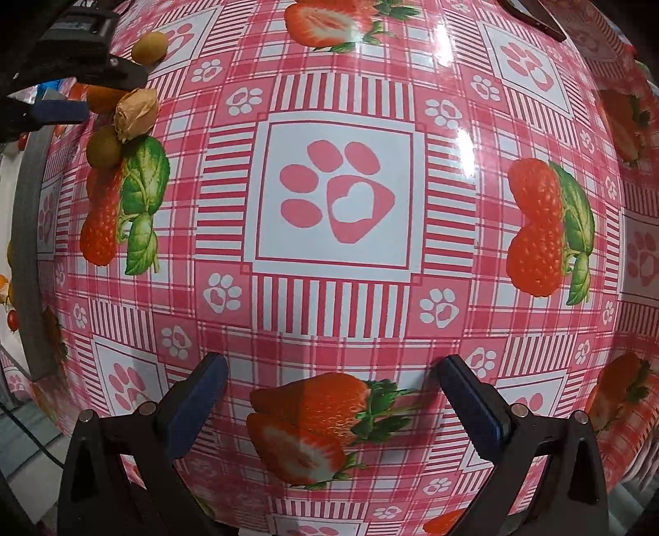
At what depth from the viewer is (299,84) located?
95mm

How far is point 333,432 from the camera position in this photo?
11.4 cm

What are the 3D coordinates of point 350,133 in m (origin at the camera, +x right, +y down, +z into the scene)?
(0.008, -0.065, 0.098)

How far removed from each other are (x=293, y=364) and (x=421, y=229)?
82mm

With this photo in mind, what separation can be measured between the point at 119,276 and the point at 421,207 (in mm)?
164

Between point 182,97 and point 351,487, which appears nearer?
point 182,97

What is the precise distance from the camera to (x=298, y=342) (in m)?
0.108

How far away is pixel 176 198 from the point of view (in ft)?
0.338

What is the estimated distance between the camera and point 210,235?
0.105m

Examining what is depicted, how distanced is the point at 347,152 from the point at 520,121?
0.352 feet

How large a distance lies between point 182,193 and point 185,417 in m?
0.098

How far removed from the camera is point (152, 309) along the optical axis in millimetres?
110

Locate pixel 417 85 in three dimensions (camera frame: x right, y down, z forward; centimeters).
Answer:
(4.3, -9.7, 9.3)

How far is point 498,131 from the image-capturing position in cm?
9.5

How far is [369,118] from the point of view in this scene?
0.097m
